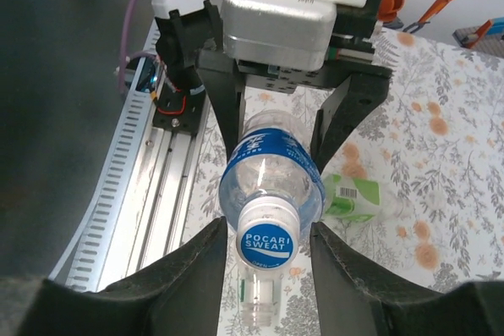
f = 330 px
With columns numbered from the right edge, is the column shift that would bring the green-labelled bottle @ (351, 195) to the centre positive or negative?
Answer:
positive
In Hebrew reading order, which of the green-labelled bottle @ (351, 195) or the blue label @ (275, 143) would be read first?
Answer:
the green-labelled bottle
